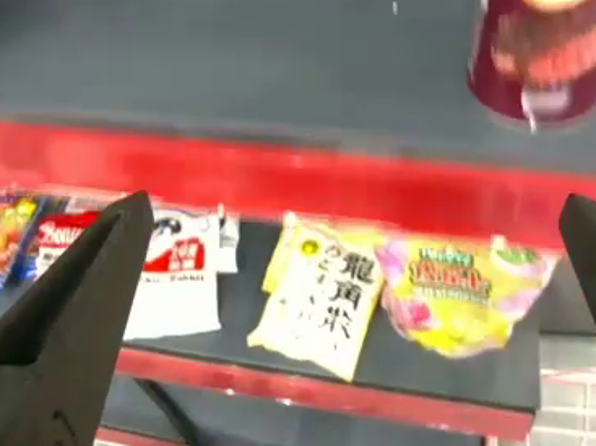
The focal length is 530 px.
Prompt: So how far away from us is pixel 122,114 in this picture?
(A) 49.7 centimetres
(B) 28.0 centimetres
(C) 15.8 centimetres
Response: (B) 28.0 centimetres

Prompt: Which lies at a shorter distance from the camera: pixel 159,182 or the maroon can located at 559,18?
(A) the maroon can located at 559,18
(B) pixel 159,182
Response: (A) the maroon can located at 559,18

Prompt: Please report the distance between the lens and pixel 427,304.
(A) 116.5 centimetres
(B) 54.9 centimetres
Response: (B) 54.9 centimetres

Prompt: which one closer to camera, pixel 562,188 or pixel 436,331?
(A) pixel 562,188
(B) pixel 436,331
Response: (A) pixel 562,188

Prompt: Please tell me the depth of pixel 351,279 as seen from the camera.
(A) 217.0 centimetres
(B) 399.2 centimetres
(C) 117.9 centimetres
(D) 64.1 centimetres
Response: (D) 64.1 centimetres

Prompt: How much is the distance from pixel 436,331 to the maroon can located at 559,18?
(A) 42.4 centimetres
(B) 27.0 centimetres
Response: (A) 42.4 centimetres

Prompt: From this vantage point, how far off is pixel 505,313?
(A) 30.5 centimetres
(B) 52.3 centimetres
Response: (B) 52.3 centimetres

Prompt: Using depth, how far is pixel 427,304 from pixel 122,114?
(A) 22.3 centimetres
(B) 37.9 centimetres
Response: (B) 37.9 centimetres

